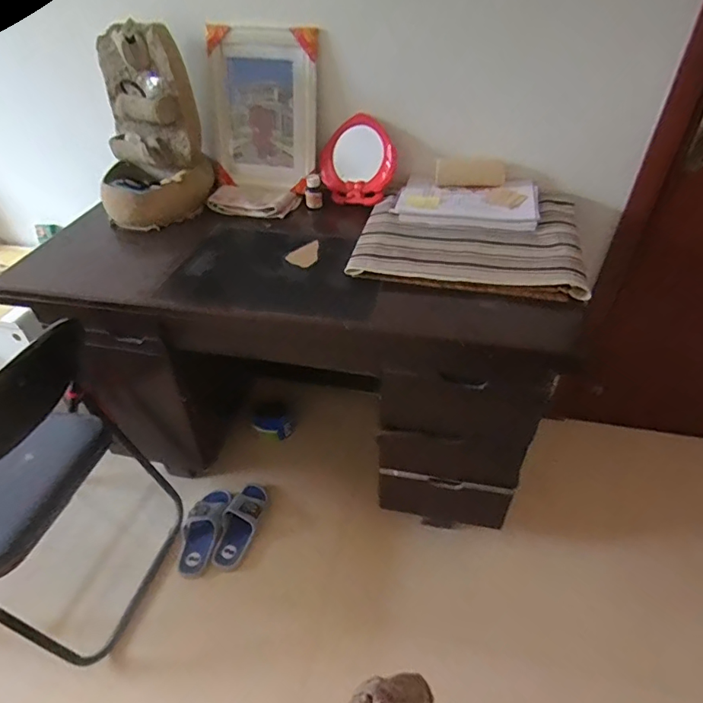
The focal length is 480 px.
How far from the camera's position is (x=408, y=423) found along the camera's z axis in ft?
3.43

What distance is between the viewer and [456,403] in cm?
97.7

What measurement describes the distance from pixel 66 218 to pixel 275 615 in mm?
1346

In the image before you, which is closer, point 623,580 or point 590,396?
point 623,580

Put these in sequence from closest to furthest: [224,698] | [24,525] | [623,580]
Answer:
1. [24,525]
2. [224,698]
3. [623,580]

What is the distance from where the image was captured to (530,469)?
4.822 feet

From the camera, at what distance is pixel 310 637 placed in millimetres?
1214

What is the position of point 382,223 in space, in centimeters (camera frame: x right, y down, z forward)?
(6.8, -28.2, 107.6)

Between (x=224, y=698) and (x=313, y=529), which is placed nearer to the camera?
(x=224, y=698)

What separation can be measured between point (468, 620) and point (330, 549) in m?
0.40

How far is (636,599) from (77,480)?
141.6 centimetres

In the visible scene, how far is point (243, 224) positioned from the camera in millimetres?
1127

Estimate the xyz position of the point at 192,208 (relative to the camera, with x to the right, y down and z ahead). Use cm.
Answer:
(-38.0, -33.9, 115.3)

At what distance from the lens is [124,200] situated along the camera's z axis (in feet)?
3.61

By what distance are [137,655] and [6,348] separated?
931mm

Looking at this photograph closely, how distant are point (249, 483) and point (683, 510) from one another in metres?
1.28

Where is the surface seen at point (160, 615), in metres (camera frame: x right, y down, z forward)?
(-0.477, 0.658, 1.171)

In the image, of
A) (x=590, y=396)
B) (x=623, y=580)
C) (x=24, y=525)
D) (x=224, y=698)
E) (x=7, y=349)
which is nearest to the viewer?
(x=24, y=525)

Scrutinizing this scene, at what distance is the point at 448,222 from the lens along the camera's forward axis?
1.08 metres

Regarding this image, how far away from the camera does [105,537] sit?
4.761 ft

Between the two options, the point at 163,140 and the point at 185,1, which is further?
the point at 185,1

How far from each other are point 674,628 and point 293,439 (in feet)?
3.75

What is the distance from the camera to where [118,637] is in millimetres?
1127
